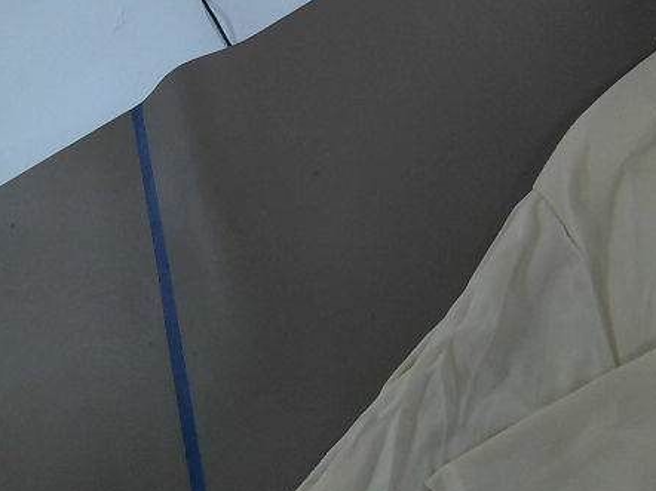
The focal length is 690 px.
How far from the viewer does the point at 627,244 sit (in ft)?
1.038

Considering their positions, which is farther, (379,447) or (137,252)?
(137,252)

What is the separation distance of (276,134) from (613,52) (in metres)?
0.198

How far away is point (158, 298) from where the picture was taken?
441mm

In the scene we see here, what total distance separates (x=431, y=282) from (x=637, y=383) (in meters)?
0.108

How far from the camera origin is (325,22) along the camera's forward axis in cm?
43.0

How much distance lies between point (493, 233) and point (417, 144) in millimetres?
68

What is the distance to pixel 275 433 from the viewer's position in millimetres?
380

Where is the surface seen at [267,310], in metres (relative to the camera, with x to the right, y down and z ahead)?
(-0.035, 0.038, 0.401)

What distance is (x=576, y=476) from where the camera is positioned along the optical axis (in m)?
0.304

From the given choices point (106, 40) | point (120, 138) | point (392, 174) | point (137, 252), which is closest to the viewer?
point (392, 174)

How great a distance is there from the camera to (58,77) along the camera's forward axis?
0.706m

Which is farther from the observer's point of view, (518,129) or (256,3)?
(256,3)

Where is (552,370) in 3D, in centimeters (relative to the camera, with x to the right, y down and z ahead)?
(10.4, 5.8, 31.9)

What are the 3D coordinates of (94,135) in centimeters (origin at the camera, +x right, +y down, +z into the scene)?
(-17.3, -8.1, 50.7)

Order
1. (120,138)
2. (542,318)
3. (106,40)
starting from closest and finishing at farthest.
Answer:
(542,318) < (120,138) < (106,40)

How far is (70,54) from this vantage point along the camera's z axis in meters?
0.707

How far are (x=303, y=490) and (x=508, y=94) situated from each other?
23.5 centimetres

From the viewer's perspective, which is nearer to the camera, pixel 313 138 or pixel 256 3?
pixel 313 138

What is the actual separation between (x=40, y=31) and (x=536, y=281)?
634 millimetres

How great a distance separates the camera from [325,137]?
0.410 meters

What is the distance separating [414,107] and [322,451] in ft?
0.640

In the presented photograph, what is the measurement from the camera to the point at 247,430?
0.389m
